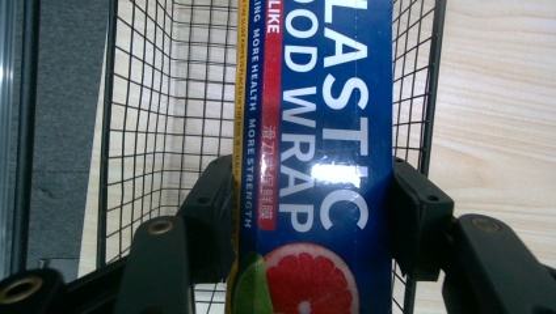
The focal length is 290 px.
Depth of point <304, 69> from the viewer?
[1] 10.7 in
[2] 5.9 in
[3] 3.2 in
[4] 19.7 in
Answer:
[3]
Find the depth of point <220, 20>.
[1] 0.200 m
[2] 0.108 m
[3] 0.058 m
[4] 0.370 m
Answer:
[1]
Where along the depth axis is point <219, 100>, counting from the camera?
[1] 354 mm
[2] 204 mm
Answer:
[2]
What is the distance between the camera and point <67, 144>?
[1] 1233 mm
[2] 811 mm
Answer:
[2]
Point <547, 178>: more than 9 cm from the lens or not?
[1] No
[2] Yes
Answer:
[2]
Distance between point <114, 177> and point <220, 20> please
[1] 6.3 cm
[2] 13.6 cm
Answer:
[2]
